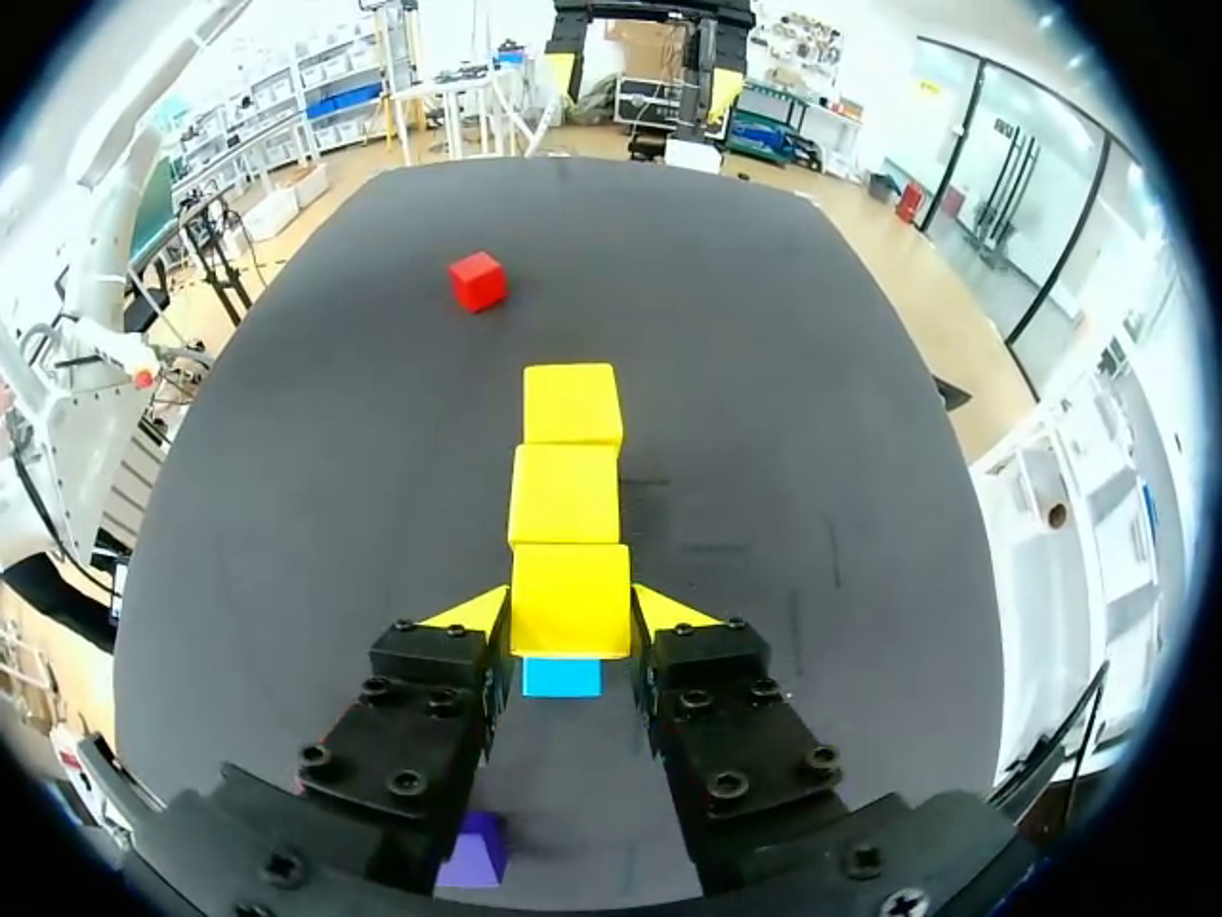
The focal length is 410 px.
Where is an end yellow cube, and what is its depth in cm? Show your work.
Pixel: (569, 400)
Endpoints: (524, 408), (619, 408)
Size in pixels = 619 - 524 = 95 px
Real size ~ 3.0 cm
Distance from the camera = focal length * real size / size in pixels = 410 * 3.0 / 95 = 12.9 cm
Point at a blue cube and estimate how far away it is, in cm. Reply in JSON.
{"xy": [545, 677], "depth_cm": 13.5}
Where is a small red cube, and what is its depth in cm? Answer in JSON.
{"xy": [478, 277], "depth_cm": 25.9}
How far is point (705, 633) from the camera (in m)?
0.084
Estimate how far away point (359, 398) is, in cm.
23.4
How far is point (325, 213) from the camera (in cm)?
196.8
